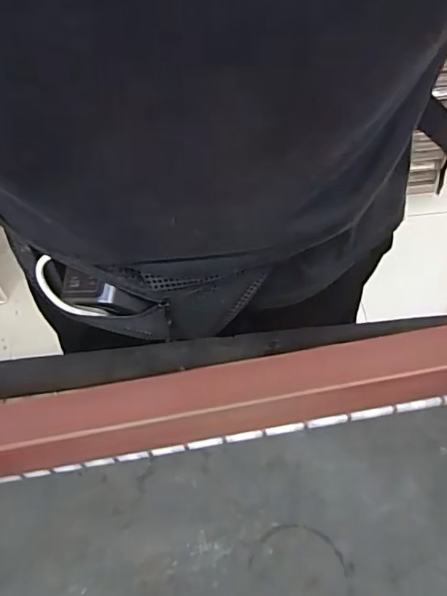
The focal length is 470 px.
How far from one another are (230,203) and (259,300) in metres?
0.202

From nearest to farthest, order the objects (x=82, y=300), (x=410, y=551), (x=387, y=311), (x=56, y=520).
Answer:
1. (x=410, y=551)
2. (x=56, y=520)
3. (x=82, y=300)
4. (x=387, y=311)

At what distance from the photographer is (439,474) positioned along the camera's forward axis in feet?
0.977

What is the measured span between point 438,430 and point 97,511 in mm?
235

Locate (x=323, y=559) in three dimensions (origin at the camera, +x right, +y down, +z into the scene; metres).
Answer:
(0.061, 0.158, 0.275)

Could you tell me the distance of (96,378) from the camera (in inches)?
13.54

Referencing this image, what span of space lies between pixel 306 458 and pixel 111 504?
13.2 centimetres

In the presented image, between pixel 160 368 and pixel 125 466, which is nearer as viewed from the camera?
pixel 125 466

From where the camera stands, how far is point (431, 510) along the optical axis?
285mm

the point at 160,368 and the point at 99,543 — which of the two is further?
the point at 160,368

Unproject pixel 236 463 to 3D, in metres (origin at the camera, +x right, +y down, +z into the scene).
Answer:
(0.009, 0.113, 0.313)

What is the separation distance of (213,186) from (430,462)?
23.2 centimetres

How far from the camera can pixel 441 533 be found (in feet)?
0.904

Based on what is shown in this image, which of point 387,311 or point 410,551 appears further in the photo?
point 387,311

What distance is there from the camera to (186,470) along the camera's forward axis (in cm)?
31.4

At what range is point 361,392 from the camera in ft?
0.937

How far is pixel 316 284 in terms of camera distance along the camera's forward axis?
1.428 feet

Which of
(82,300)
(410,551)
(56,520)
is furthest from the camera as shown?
(82,300)

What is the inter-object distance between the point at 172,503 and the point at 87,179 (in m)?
0.211

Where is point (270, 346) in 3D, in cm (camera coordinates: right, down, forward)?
(3.7, 3.8, 36.2)

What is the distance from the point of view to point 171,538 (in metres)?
0.288

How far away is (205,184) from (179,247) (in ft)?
0.196

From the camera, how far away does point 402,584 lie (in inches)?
10.30
